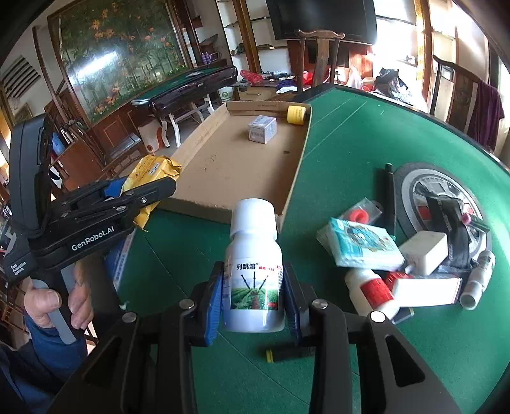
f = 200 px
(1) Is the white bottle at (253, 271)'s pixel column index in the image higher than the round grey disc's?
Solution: no
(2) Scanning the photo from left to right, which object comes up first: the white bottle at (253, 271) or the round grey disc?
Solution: the white bottle
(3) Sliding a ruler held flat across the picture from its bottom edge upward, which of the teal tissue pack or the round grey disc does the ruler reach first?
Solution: the teal tissue pack
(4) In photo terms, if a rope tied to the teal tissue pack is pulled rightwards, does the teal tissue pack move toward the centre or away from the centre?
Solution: away from the centre
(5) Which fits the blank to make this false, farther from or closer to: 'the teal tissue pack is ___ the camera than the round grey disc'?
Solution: farther from
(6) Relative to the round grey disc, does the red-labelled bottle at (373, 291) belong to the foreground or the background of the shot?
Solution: the foreground
